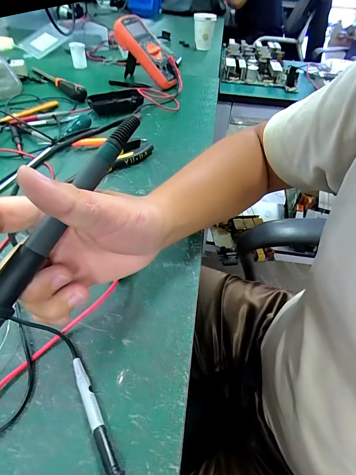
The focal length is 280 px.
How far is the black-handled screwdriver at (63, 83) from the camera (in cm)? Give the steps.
Edge pixels: (32, 70), (86, 97)
True size parallel to the image plane ≈ 13.9 cm
Apparent size = √((86 − 32)² + (97 − 70)²) = 60 px
Depth = focal length × true size / apparent size = 280 × 13.9 / 60 = 64.9 cm
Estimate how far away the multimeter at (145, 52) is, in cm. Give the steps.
Edge pixels: (118, 18), (174, 86)
True size parallel to the image plane ≈ 20.4 cm
Apparent size = √((174 − 118)² + (86 − 18)²) = 88 px
Depth = focal length × true size / apparent size = 280 × 20.4 / 88 = 64.9 cm
